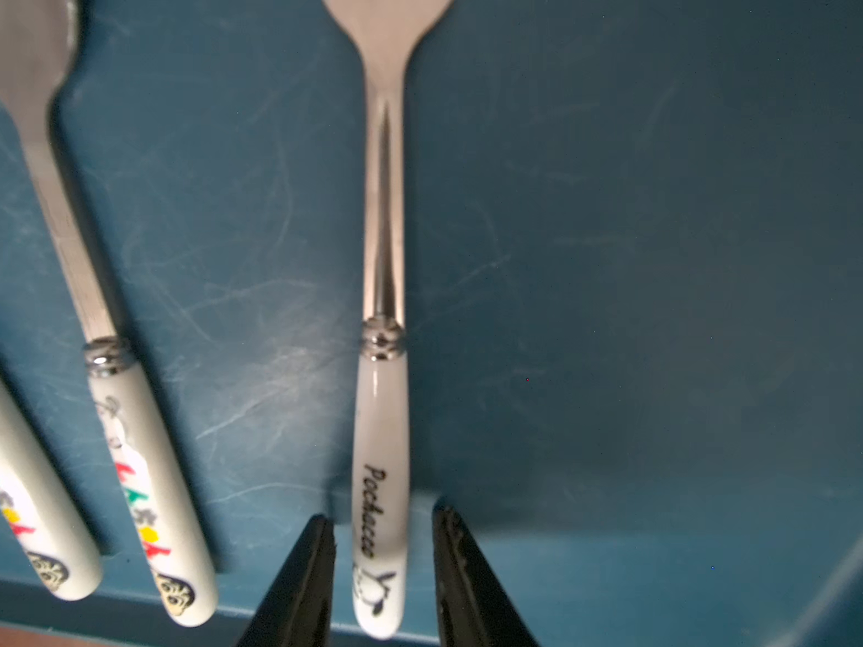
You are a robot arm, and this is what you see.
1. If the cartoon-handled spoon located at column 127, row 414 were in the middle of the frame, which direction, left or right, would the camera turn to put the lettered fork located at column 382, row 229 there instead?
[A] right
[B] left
[A]
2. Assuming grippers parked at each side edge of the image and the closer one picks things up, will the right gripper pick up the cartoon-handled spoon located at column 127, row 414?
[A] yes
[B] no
[B]
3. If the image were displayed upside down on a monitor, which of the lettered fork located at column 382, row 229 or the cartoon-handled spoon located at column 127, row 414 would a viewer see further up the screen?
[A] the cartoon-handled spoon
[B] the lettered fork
[A]
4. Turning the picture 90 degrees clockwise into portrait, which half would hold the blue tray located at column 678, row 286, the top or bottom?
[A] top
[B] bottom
[B]
